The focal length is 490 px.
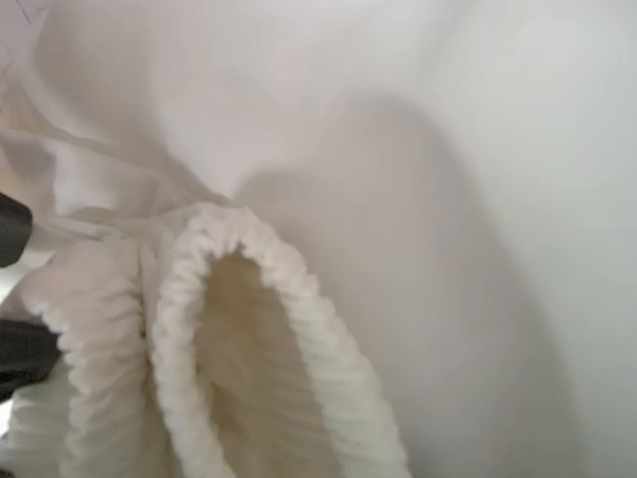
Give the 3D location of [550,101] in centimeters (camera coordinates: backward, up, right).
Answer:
(-10.0, 2.3, 3.9)

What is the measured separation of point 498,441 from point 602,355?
2.4cm

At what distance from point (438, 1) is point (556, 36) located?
0.020 meters

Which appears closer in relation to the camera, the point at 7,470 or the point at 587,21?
the point at 7,470

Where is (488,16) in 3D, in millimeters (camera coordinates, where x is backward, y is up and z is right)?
(-99, 38, 29)

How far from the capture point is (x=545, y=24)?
0.324 feet

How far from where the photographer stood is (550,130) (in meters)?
0.101

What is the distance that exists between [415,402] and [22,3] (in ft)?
0.444

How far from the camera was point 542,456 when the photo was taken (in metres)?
0.109

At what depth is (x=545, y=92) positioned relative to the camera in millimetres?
100

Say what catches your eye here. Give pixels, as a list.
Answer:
- ribbed waistband (239,388)

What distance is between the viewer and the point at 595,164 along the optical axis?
0.101 metres

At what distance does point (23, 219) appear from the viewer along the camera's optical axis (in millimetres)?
92

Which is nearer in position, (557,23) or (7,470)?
(7,470)

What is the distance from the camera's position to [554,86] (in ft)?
0.327

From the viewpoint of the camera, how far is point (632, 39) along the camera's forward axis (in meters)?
0.098

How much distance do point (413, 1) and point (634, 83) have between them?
1.50 inches
